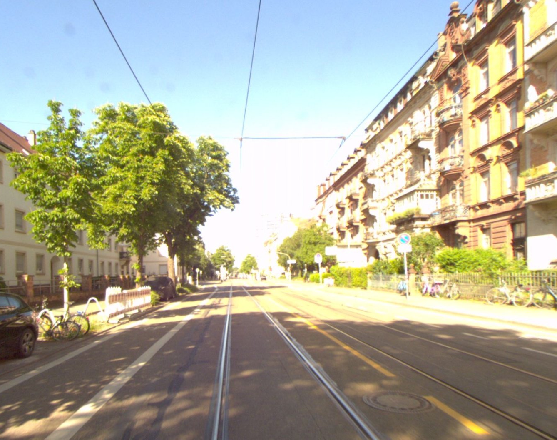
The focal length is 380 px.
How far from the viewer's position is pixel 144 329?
38.5 feet

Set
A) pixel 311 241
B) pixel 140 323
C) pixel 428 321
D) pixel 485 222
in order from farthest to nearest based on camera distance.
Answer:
pixel 311 241
pixel 485 222
pixel 140 323
pixel 428 321

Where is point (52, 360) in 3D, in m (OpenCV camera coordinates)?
(-5.02, 3.06, 7.44)

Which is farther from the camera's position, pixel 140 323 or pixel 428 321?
pixel 140 323

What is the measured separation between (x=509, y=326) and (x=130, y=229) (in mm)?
15870

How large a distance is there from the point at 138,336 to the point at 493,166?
25215 millimetres

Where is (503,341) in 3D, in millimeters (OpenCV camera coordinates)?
(4889, 2730, 8765)

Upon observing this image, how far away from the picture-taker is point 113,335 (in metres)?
10.8

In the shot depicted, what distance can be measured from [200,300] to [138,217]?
701 cm

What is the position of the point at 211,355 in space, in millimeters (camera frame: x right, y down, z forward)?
(-1437, 2831, 7490)

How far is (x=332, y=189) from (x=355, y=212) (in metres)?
12.2

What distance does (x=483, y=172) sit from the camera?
2840cm

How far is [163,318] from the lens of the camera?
1495 centimetres

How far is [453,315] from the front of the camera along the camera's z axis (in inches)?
581

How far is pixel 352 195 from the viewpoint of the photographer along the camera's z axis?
53.1 metres

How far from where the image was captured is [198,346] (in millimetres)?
8560

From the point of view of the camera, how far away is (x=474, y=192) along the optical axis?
29.0 metres

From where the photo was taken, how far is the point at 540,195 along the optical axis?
21.7 meters

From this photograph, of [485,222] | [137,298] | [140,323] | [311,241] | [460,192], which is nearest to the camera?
[140,323]

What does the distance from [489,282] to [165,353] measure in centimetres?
1677

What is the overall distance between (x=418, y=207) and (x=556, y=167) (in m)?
11.9

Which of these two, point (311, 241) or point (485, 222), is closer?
point (485, 222)

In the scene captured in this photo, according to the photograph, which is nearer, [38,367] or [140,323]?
[38,367]
